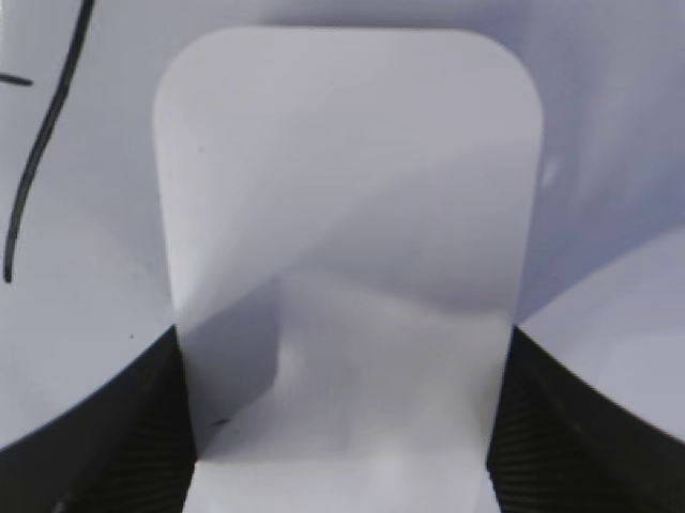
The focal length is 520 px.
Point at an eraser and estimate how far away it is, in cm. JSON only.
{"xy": [348, 213], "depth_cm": 9.5}
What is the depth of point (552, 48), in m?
0.108
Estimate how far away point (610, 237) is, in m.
0.128
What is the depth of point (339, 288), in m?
0.100
